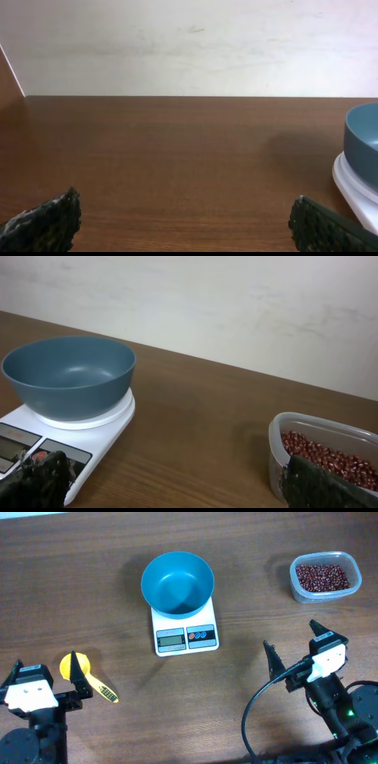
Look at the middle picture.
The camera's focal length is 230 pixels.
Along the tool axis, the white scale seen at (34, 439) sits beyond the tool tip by 15.4 cm.
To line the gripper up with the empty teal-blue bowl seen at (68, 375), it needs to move 18.8 cm to the left.
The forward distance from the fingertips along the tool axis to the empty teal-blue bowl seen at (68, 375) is 27.5 cm.
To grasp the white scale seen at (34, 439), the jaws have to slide left.
